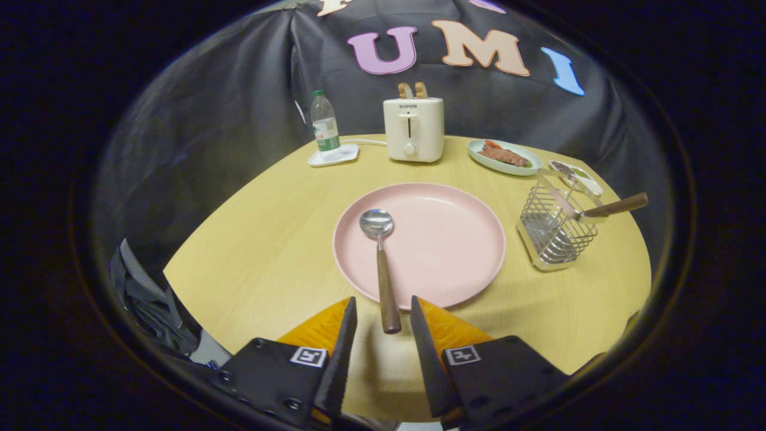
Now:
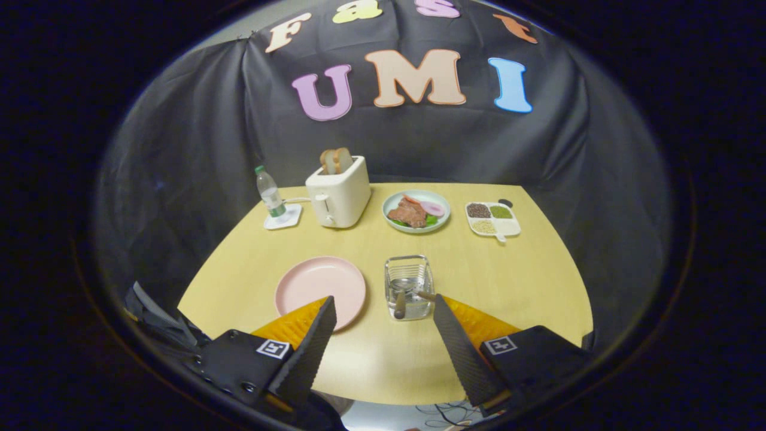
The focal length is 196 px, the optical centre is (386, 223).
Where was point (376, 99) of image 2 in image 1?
[445, 57]
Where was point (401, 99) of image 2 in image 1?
[470, 61]
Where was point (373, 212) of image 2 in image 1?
[454, 154]
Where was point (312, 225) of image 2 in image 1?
[376, 161]
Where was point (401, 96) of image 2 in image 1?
[470, 59]
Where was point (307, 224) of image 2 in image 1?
[369, 160]
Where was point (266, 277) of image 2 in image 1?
[308, 214]
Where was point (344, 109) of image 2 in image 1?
[407, 64]
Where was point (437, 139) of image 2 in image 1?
[506, 102]
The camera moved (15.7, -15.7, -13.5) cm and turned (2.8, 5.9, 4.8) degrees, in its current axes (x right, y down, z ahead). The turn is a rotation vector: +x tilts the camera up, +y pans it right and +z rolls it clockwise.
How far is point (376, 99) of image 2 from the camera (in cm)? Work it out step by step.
Same point in image 1: (445, 57)
Lens distortion: too large to triangulate
Depth ≈ 62.4 cm
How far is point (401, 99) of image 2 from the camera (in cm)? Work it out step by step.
Same point in image 1: (470, 61)
Lens distortion: too large to triangulate
Depth ≈ 61.0 cm
